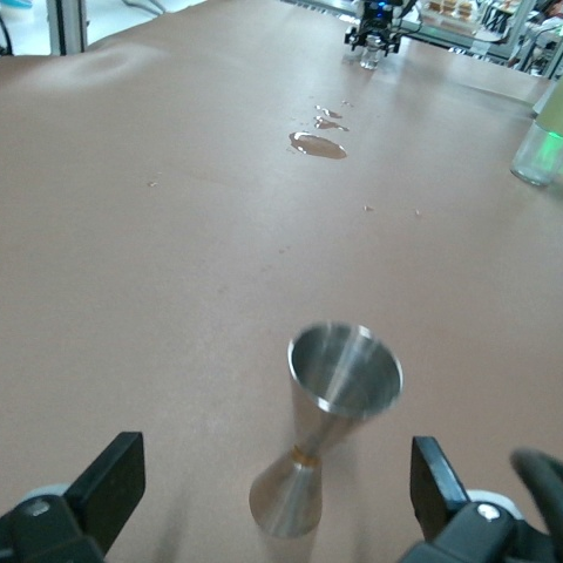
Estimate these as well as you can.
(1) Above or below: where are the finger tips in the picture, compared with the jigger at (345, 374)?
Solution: Below
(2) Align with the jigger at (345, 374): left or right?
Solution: Right
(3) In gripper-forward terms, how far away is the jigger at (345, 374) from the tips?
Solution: About 0.040 m
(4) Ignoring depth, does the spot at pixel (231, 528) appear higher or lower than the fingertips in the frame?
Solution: Lower
